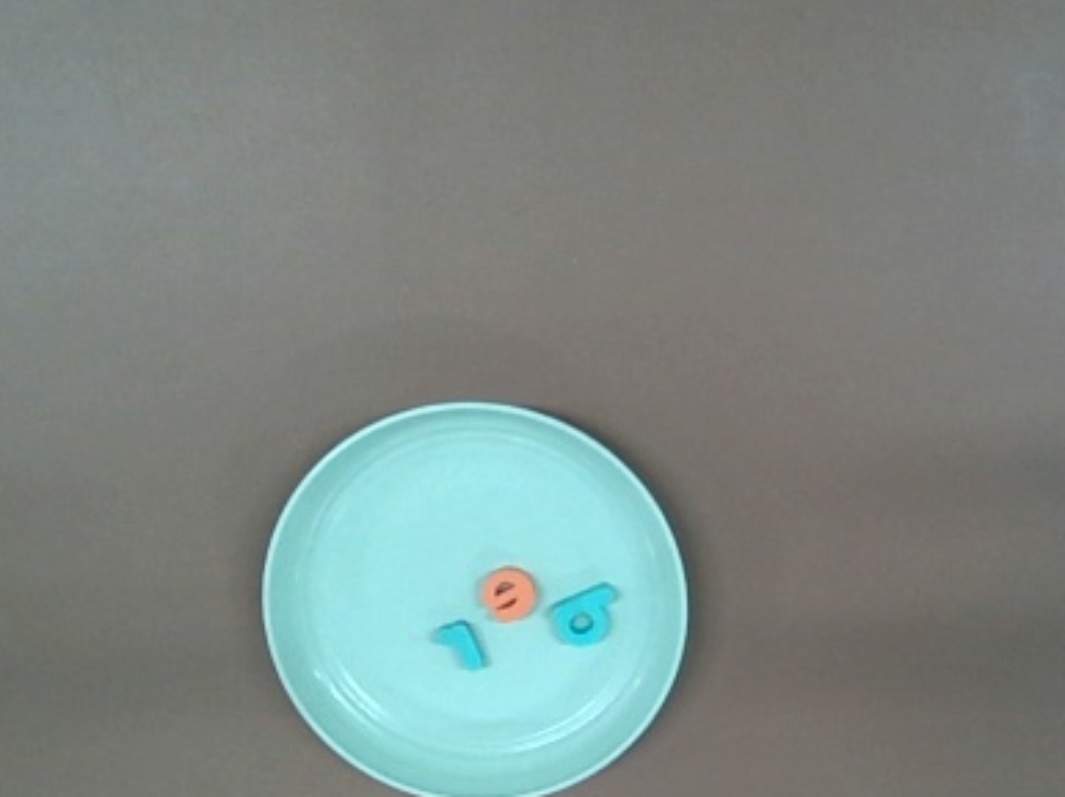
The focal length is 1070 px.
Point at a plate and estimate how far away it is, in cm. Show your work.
Location: (475, 586)
Edge pixels: (263, 602), (685, 602)
Size in the image = 685 - 263 = 422 px
Actual size ≈ 19.8 cm
Depth = focal length · actual size / size in the image = 1070 · 19.8 / 422 = 50.2 cm
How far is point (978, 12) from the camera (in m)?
0.461
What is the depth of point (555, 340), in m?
0.496
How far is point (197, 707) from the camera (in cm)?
54.1
